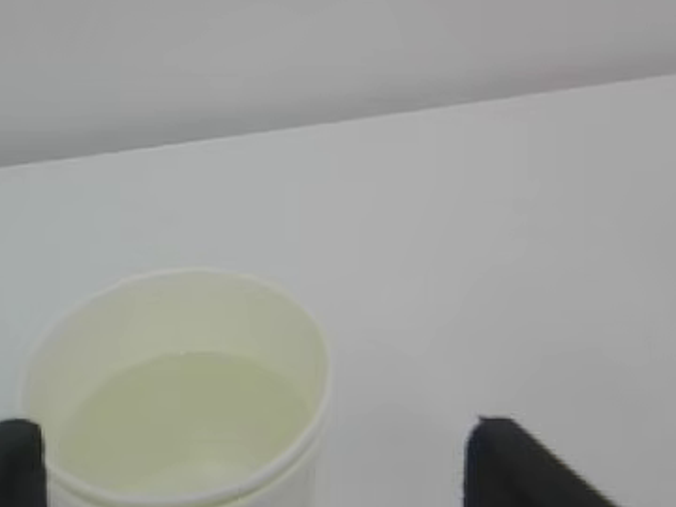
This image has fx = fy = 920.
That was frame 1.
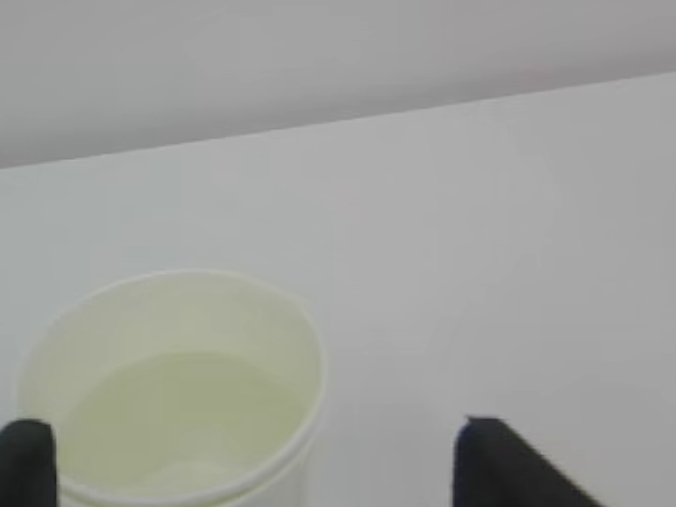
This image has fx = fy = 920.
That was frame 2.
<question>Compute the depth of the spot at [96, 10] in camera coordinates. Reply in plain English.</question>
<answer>The camera's distance to the spot at [96, 10] comes out to 43.2 centimetres.</answer>
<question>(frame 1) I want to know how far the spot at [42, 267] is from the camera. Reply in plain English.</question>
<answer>The spot at [42, 267] sits 37.6 centimetres from the camera.</answer>
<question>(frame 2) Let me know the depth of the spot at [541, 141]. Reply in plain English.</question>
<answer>The estimated depth of the spot at [541, 141] from the camera is 45.7 centimetres.</answer>
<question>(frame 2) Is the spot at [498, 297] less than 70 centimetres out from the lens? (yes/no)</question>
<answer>Yes</answer>
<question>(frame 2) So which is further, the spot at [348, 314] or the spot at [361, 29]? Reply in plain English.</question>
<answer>Given the spot at [348, 314] and the spot at [361, 29], the farther one from the lens is the spot at [361, 29].</answer>
